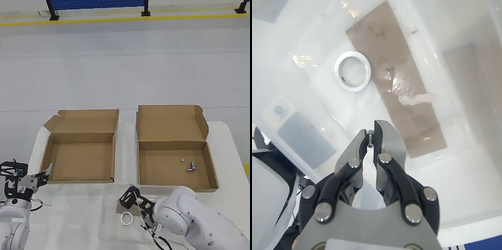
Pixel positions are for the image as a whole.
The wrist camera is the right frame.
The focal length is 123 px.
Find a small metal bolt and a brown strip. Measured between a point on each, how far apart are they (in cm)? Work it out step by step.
Small metal bolt: at (370, 140), depth: about 12.2 cm
Brown strip: at (401, 84), depth: about 16.7 cm
Gap in the image plane: about 8.5 cm
Depth gap = 16.7 - 12.2 = 4.5 cm
Total distance = sqrt(gap in the image plane^2 + depth gap^2) = sqrt(8.5^2 + 4.5^2) = 9.6 cm
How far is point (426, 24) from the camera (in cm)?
13.4
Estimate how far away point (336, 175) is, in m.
0.078
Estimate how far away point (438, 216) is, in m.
0.060
